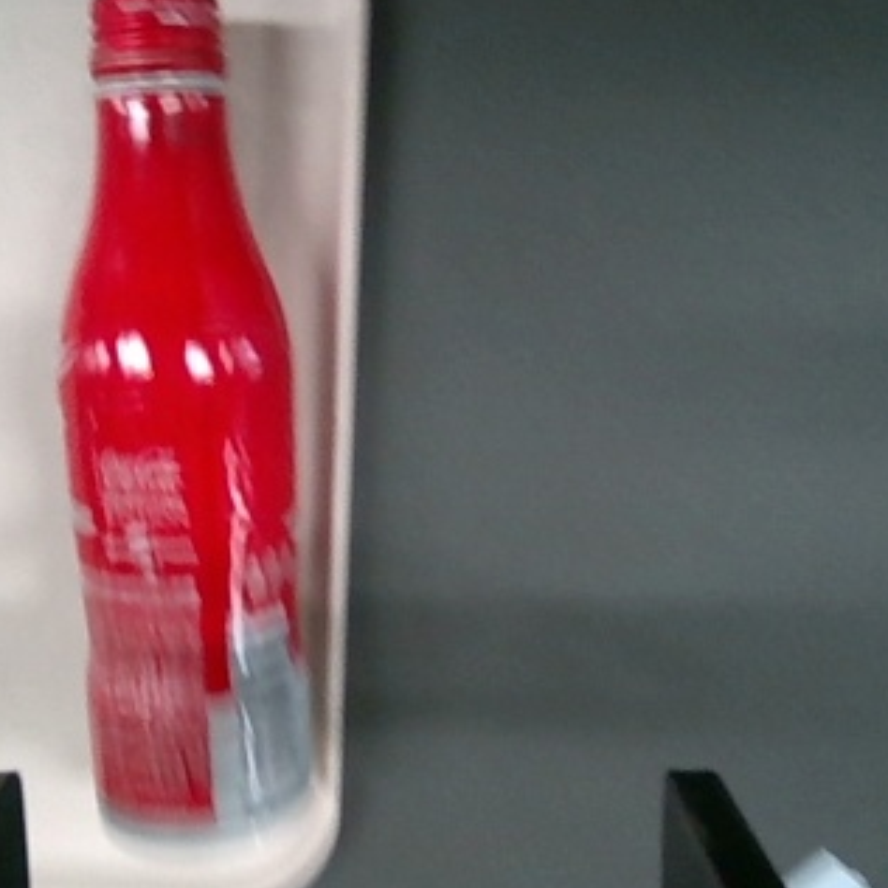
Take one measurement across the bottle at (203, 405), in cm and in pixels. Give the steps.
Actual span ≈ 4.9 cm
Edges: (64, 413), (291, 400)
Apparent span = √((291 − 64)² + (413 − 400)²) = 227 px
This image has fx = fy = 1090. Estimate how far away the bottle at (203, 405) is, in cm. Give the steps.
Depth = focal length × actual span / apparent span = 1090 × 4.9 / 227 = 23.5 cm
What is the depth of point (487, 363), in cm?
27.7
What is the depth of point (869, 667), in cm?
29.4
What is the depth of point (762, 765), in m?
0.300
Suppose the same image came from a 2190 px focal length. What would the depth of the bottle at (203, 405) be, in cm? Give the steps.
Depth = focal length × actual span / apparent span = 2190 × 4.9 / 227 = 47.3 cm
